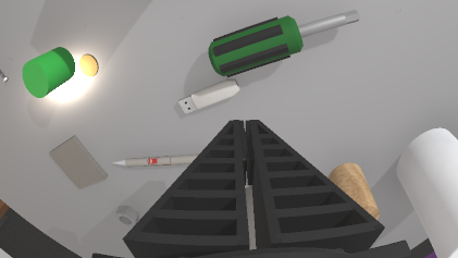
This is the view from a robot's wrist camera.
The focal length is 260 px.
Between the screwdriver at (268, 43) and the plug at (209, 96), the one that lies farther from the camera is the plug.
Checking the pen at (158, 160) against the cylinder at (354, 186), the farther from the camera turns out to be the pen.
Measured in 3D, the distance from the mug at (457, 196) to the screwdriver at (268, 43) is 7.0 in.
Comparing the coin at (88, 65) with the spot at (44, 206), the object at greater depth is the spot at (44, 206).
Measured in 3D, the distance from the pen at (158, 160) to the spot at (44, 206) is 10.5 in.
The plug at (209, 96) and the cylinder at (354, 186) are 5.5 in apart.
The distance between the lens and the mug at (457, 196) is 5.3 in.
